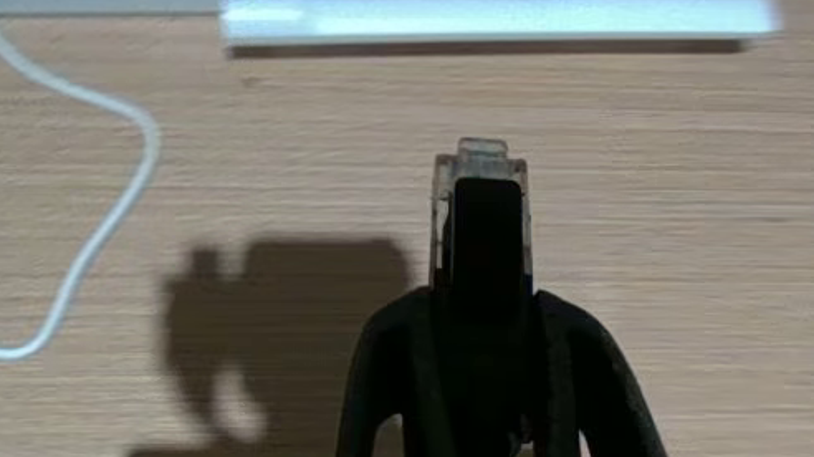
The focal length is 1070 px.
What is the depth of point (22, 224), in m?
0.319
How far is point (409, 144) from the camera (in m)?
0.334
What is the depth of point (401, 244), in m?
0.323
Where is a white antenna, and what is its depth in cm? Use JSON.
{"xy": [497, 17], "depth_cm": 31.9}
